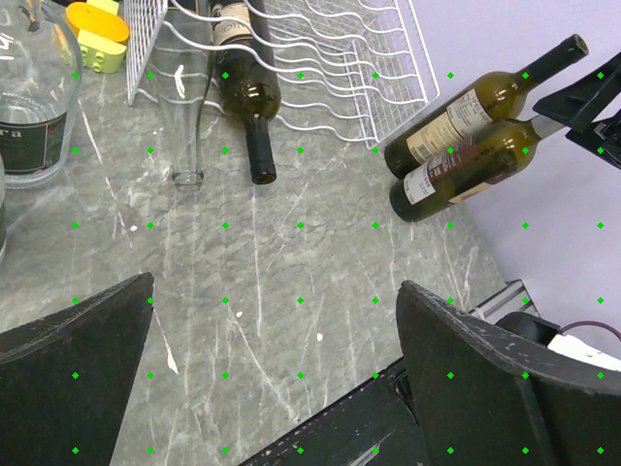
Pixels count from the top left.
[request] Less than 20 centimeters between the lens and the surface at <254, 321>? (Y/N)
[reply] N
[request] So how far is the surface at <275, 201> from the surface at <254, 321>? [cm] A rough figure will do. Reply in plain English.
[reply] Straight-line distance, the surface at <275, 201> to the surface at <254, 321>: 16 centimeters.
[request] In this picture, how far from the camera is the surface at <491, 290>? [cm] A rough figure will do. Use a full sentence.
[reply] The z-distance from the camera to the surface at <491, 290> is 73 centimeters.
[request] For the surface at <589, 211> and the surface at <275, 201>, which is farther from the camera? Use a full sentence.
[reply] Of the two, the surface at <589, 211> and the surface at <275, 201>, the farther is the surface at <589, 211>.
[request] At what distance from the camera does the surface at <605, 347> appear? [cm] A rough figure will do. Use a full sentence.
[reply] The image puts the surface at <605, 347> at a depth of 71 centimeters.
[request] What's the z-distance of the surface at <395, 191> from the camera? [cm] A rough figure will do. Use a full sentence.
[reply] In this image, the depth of the surface at <395, 191> is roughly 66 centimeters.
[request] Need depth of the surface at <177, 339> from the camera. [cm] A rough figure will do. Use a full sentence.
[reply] Seen from the camera, the surface at <177, 339> lies at a depth of 41 centimeters.
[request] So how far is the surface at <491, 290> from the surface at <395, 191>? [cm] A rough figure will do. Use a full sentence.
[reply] Between the surface at <491, 290> and the surface at <395, 191>, the distance is 26 centimeters.
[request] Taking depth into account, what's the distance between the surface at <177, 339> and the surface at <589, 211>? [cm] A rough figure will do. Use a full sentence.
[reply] The surface at <177, 339> and the surface at <589, 211> are 66 centimeters apart.
